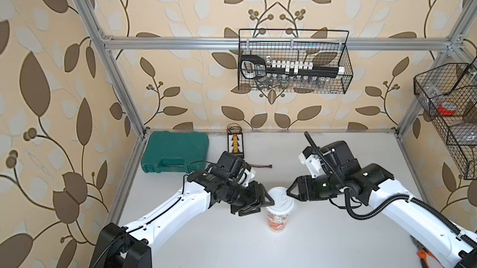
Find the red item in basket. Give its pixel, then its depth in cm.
(444, 111), 83.4 cm
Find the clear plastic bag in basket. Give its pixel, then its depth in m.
(465, 132), 0.806 m
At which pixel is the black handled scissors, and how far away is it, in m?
(256, 60), 0.818 m
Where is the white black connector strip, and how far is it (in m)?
(280, 65), 0.831 m
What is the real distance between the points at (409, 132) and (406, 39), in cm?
45.2
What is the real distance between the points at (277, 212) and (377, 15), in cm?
71.0
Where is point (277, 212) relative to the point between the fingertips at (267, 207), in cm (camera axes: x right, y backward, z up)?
3.0, 1.3, -1.3
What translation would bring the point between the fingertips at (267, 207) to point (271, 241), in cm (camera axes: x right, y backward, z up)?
2.0, -10.6, -13.3
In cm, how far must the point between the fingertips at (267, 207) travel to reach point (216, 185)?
25.7
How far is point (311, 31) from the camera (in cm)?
92.9
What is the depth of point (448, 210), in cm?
98.5
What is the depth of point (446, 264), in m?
0.454
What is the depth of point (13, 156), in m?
0.628
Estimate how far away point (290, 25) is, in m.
0.910
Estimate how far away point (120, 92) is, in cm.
108.4
